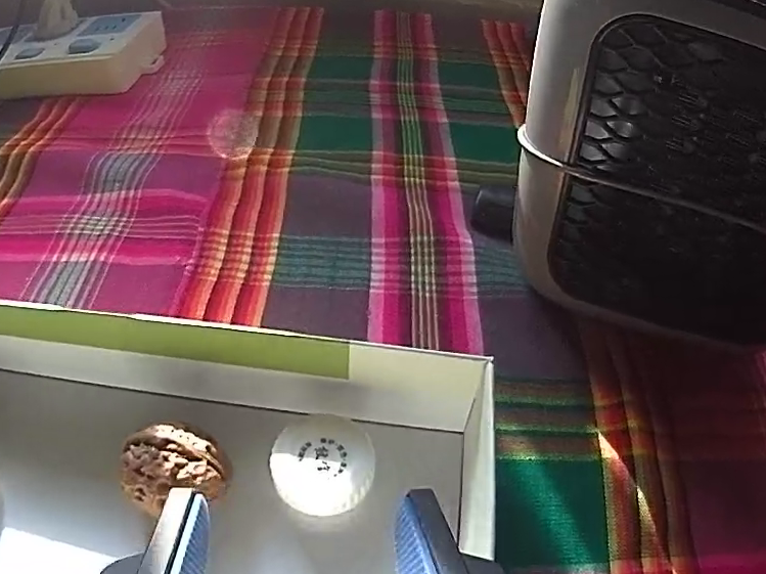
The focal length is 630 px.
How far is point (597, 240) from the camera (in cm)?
17.9
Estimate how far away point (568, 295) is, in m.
0.196
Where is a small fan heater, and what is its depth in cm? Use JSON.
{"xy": [697, 142], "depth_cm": 14.4}
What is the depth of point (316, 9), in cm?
41.0
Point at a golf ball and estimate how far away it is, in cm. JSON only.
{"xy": [321, 467], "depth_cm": 15.8}
